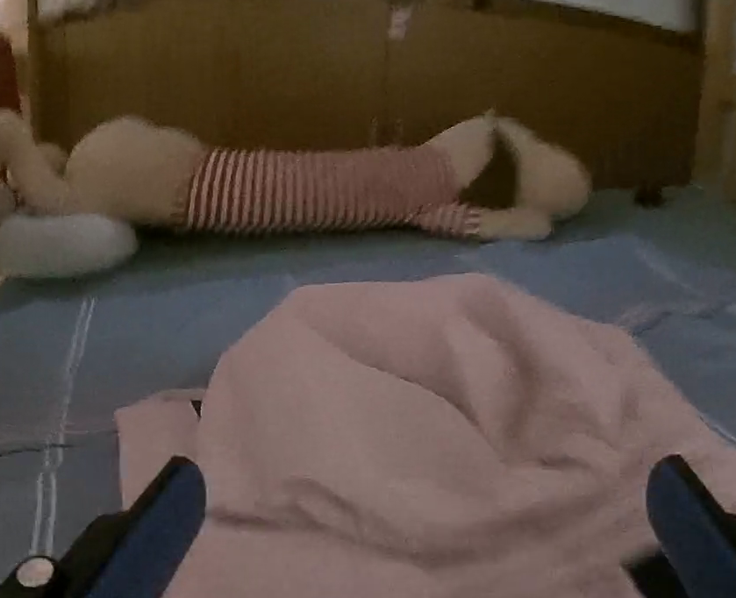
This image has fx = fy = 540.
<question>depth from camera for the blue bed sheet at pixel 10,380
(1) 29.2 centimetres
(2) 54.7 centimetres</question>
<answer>(2)</answer>
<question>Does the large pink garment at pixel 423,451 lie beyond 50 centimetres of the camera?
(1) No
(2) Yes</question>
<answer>(1)</answer>
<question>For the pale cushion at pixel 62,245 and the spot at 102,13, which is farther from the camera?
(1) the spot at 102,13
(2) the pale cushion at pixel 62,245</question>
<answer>(1)</answer>
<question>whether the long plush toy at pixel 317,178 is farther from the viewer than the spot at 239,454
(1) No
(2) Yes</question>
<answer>(2)</answer>
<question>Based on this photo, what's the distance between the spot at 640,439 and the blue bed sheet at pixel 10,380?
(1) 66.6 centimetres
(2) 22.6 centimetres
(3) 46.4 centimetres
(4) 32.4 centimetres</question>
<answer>(1)</answer>
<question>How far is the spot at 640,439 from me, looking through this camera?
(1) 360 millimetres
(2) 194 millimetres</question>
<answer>(1)</answer>
